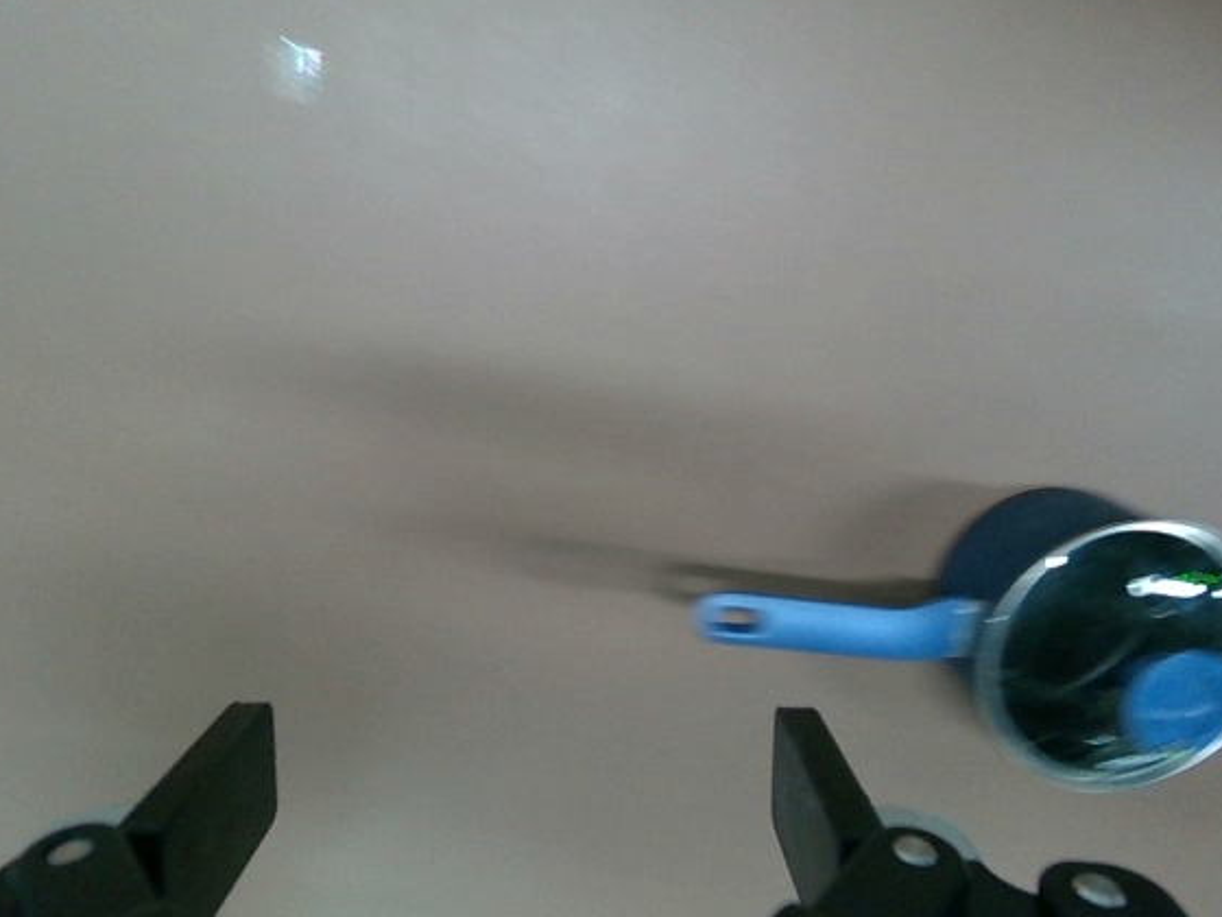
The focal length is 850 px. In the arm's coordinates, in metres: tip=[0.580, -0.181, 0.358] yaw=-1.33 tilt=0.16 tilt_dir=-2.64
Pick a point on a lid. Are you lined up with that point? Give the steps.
Lid: pixel (1120, 667)
Where the gripper would land: (538, 363)
Error right in the picture ≈ 0.316 m
Error up in the picture ≈ -0.159 m
Picture right, in the arm's axes = (cos(yaw), sin(yaw)) = (cos(-1.33), sin(-1.33)) = (0.238, -0.971)
Picture up, in the arm's axes = (-sin(yaw), cos(yaw)) = (0.971, 0.238)
Move = error right * picture right + error up * picture up = 0.316 * (0.238, -0.971) + (-0.159) * (0.971, 0.238) = (-0.079, -0.345) m
Goal = tip + move = (0.580, -0.181) + (-0.079, -0.345) = (0.501, -0.526) m
Distance to move = sqrt((-0.079)^2 + (-0.345)^2) = 0.354 m
Lined up (within 0.02 m)? 0.354 >= 0.02, so no
